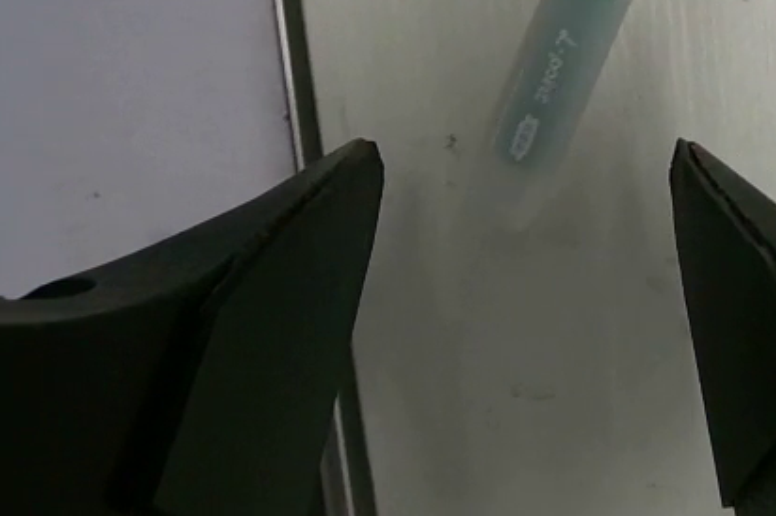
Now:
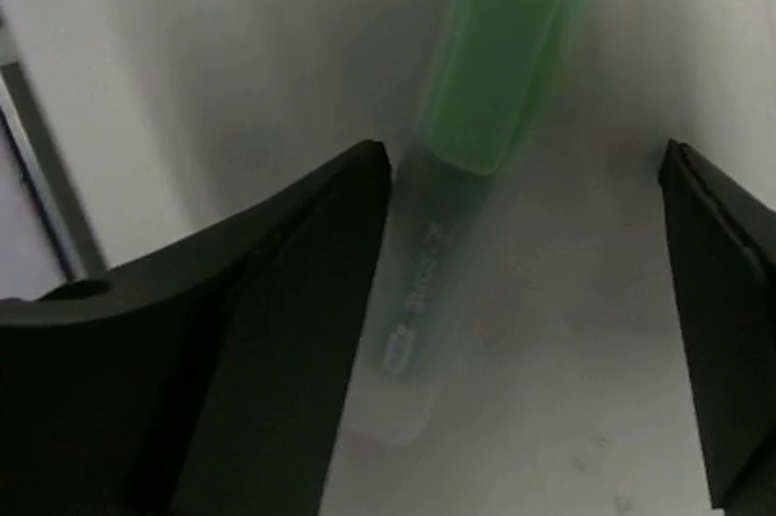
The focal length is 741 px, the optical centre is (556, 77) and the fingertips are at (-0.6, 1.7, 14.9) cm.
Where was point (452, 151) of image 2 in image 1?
out of view
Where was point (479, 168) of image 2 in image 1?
out of view
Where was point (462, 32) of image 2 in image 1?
out of view
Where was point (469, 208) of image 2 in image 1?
[592, 18]
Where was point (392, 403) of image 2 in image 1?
[513, 191]
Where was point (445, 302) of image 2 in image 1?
[565, 96]
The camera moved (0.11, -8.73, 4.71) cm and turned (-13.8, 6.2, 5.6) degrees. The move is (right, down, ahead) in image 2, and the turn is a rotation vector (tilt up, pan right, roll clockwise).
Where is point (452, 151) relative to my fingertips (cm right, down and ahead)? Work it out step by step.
Match in image 1: out of view, so can't triangulate
Depth by eye ≈ 14.5 cm
Right of the camera = (x − centre x) × depth / focal length = (452 − 556) × 14.5 / 741 = -2.0 cm
Down from the camera = (y − centre y) × depth / focal length = (151 − 77) × 14.5 / 741 = 1.4 cm
From the fingertips = (right, down, depth) − fingertips = (-2.0, 1.4, 14.5) − (-0.6, 1.7, 14.9) = (-1.4, -0.3, -0.4) cm
Between the fingers? yes
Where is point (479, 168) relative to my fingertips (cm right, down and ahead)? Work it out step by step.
Match in image 1: out of view, so can't triangulate
Depth by eye ≈ 14.6 cm
Right of the camera = (x − centre x) × depth / focal length = (479 − 556) × 14.6 / 741 = -1.5 cm
Down from the camera = (y − centre y) × depth / focal length = (168 − 77) × 14.6 / 741 = 1.8 cm
From the fingertips = (right, down, depth) − fingertips = (-1.5, 1.8, 14.6) − (-0.6, 1.7, 14.9) = (-0.9, 0.1, -0.3) cm
Between the fingers? yes
